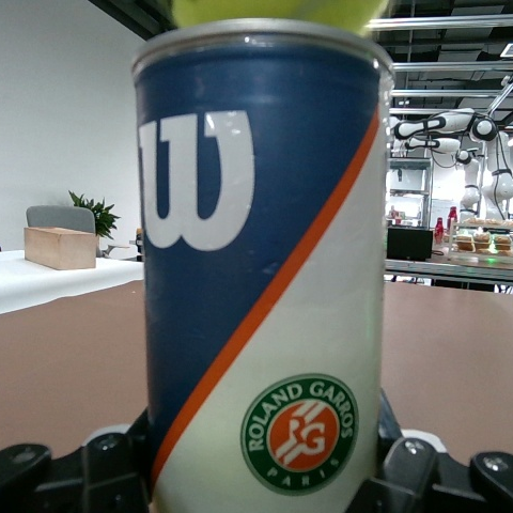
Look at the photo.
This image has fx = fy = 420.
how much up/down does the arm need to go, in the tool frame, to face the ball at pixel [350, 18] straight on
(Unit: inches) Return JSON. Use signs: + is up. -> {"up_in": 4.9}
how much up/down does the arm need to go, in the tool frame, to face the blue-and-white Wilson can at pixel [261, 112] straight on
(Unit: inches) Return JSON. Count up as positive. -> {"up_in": 3.9}
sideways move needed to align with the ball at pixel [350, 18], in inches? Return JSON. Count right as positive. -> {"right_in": 0.9}
